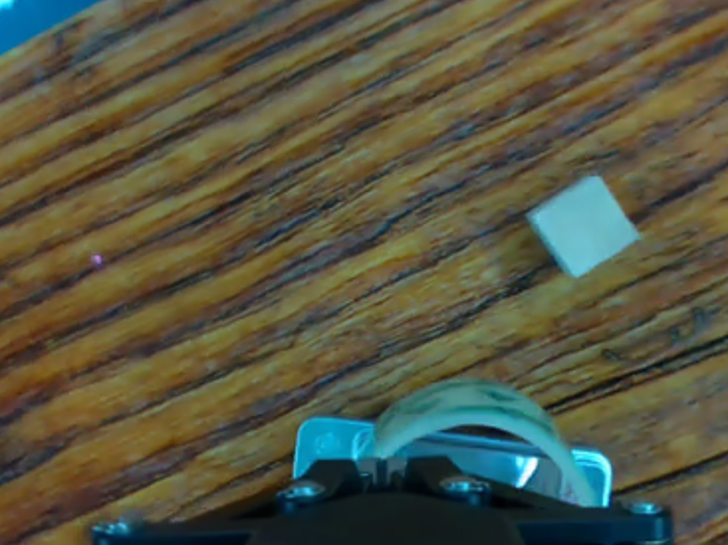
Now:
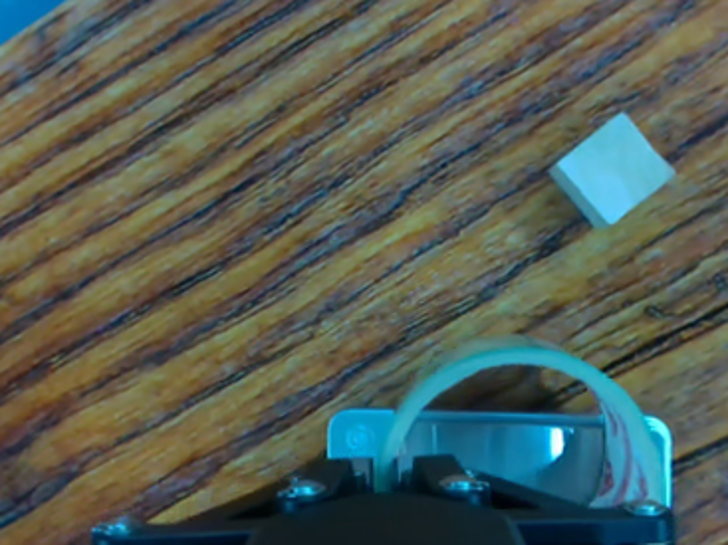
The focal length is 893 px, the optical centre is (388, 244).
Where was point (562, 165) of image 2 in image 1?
[536, 216]
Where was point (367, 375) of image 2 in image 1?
[339, 386]
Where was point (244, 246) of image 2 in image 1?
[236, 256]
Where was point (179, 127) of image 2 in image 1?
[184, 138]
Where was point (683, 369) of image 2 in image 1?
[630, 410]
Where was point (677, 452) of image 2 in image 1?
[616, 485]
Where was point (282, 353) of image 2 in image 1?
[262, 358]
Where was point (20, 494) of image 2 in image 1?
[8, 461]
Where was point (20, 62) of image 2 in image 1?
[38, 62]
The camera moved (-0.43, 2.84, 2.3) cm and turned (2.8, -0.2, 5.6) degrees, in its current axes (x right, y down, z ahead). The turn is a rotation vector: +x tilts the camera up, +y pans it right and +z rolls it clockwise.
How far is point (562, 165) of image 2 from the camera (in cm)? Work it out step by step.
In image 1: (536, 216)
Lens distortion: small
Without the rotation = (536, 216) rotated by (-2.8, 0.2, -5.6) degrees = (538, 245)
Disparity in y = 245 - 165 = 80 px
Pixels from centre = 245 - 244 = 1 px
Depth = (focal length * move down - pixels from centre * move ahead) / disparity = (893 * 2.84 - 1 * 2.3) / 80 = (2536.12 - 2.3) / 80 = 2533.82 / 80 = 31.7 cm
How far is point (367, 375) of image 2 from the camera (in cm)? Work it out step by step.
In image 1: (339, 386)
Lens distortion: small
Without the rotation = (339, 386) rotated by (-2.8, 0.2, -5.6) degrees = (358, 435)
Disparity in y = 435 - 375 = 60 px
Pixels from centre = 435 - 244 = 191 px
Depth = (focal length * move down - pixels from centre * move ahead) / disparity = (893 * 2.84 - 191 * 2.3) / 60 = (2536.12 - 439.3) / 60 = 2096.82 / 60 = 34.9 cm
